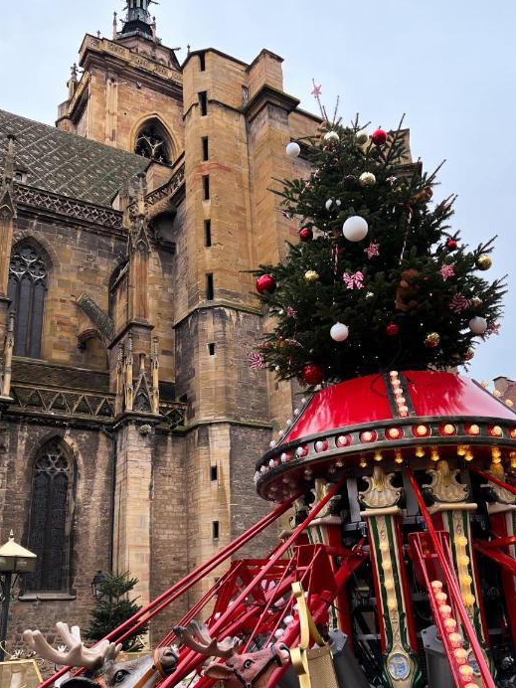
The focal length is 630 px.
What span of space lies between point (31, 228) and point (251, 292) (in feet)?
27.2

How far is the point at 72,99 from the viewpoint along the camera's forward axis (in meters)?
43.5

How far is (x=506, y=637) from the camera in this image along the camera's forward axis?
587 centimetres

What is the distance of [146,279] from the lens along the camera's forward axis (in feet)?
68.1

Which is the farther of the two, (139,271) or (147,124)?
(147,124)

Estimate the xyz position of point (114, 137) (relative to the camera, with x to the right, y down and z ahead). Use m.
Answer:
(-8.50, -12.23, 38.03)

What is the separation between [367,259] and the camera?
22.5ft

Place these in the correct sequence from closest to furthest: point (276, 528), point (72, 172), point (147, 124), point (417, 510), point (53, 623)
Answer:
point (417, 510) → point (53, 623) → point (276, 528) → point (72, 172) → point (147, 124)

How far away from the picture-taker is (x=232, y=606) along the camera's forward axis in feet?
15.8

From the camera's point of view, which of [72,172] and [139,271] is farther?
[72,172]

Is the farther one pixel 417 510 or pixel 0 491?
pixel 0 491

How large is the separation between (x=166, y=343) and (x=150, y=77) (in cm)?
2547

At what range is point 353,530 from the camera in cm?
632

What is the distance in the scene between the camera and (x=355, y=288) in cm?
636

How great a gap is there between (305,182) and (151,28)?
2136 inches

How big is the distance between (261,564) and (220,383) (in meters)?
12.9

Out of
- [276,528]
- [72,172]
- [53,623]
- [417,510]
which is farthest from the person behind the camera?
[72,172]

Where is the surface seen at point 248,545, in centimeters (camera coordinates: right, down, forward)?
(-29, 586, 1827)

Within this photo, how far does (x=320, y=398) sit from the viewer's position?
22.5 ft

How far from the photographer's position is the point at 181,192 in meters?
23.7

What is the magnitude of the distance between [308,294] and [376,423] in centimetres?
167

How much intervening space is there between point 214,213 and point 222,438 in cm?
785

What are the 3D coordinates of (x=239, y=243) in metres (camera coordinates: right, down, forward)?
(-0.65, -3.46, 21.94)
